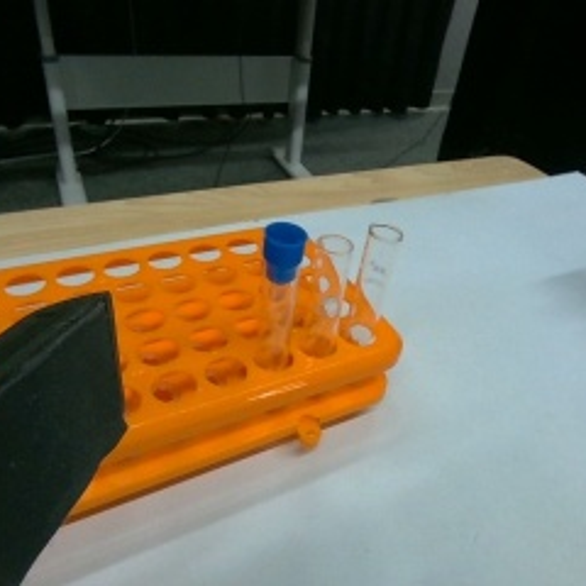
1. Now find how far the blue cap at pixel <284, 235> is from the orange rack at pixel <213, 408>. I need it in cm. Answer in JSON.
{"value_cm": 7.7}
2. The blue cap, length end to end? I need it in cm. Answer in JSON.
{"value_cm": 2.2}
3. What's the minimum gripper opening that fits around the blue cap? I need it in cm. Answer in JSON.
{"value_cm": 1.4}
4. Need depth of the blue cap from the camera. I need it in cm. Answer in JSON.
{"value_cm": 19.9}
